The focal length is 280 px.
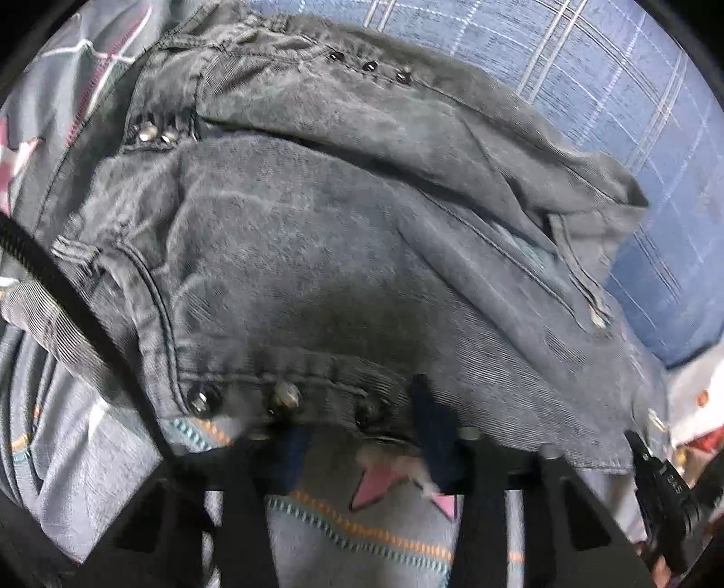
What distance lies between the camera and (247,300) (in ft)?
0.323

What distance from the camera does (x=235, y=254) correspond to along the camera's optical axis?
100 millimetres

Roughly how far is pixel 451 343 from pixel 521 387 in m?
0.043

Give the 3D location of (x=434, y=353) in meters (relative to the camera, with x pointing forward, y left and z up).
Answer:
(0.111, -0.030, -0.018)

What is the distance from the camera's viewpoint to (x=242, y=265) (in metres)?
0.100

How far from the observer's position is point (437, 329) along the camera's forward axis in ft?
0.375

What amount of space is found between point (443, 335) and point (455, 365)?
1.4cm

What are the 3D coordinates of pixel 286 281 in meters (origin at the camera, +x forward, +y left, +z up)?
(0.103, 0.029, 0.011)

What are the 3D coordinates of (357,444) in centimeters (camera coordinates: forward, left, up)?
(9.4, 0.1, -5.0)

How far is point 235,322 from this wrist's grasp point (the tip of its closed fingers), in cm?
6.5

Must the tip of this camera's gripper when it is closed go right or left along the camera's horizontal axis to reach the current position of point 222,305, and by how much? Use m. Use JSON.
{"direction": "left", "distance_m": 0.052}

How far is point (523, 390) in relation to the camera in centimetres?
11.1

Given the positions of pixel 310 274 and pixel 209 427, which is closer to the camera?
pixel 209 427

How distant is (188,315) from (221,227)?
3.9 centimetres

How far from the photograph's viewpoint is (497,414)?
105 millimetres

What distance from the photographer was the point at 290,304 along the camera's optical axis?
103 mm

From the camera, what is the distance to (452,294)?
121 millimetres

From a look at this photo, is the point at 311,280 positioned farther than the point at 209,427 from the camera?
Yes

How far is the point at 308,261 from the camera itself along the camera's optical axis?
0.107 metres

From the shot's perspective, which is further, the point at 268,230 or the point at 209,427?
the point at 268,230

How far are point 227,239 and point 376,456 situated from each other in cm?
10.3

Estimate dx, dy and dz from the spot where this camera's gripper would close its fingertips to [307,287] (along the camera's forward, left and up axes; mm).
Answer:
(-25, 21, 43)

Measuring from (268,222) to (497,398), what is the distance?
123mm

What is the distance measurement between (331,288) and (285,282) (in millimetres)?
18
